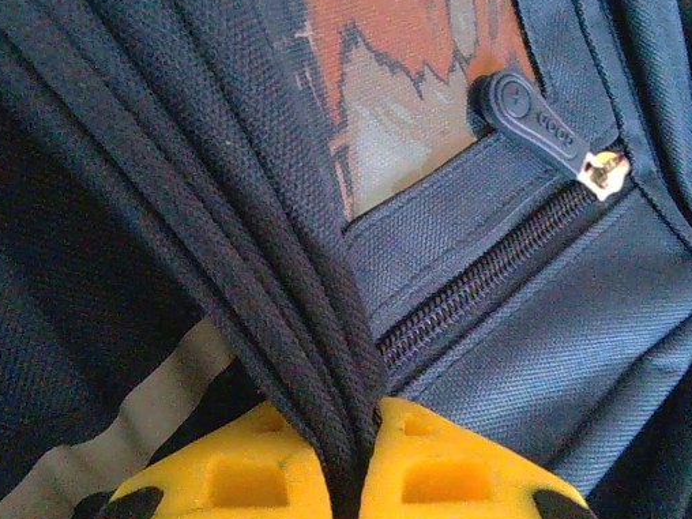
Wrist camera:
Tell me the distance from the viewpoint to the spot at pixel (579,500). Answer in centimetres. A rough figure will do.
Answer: The depth is 7 cm.
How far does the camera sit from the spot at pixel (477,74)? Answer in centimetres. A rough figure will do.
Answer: Close to 13 cm.
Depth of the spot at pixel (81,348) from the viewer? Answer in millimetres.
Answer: That's 86 mm.
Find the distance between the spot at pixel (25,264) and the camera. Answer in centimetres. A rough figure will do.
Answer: Maybe 8 cm.
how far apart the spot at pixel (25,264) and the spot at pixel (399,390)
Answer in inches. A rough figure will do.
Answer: 3 in
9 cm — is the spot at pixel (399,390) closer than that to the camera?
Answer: No.
